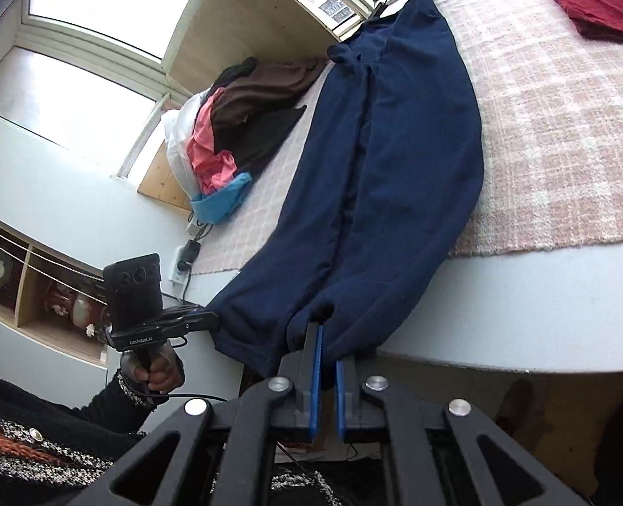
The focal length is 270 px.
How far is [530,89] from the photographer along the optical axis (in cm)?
14.1

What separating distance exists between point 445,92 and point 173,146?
0.605 metres

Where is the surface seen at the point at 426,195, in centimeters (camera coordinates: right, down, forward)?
(7.8, -4.0, 17.2)

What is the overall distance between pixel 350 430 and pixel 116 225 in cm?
92.7

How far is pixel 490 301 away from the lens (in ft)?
0.434

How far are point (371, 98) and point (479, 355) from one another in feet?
0.959

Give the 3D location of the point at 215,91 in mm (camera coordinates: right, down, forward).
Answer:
(-238, -394, 549)

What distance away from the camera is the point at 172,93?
0.851 m

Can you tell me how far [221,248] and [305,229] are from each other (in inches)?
14.14

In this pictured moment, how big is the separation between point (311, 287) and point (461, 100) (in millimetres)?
205

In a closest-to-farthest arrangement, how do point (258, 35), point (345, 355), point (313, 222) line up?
point (345, 355) → point (313, 222) → point (258, 35)

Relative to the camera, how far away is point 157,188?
80.2cm

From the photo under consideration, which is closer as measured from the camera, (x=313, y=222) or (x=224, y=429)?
(x=224, y=429)

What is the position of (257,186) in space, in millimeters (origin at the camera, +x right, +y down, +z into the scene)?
(-109, -131, 523)

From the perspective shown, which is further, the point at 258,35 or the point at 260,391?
the point at 258,35

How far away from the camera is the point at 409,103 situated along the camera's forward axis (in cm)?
22.3

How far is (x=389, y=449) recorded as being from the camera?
2.03 inches

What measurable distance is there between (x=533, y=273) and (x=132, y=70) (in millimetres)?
1305

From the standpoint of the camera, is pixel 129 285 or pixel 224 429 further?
pixel 129 285

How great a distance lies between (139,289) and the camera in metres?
0.284

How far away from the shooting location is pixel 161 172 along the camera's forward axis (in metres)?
0.816

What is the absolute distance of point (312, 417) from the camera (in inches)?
2.65

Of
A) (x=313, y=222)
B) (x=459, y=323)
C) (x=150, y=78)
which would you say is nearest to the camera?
(x=459, y=323)
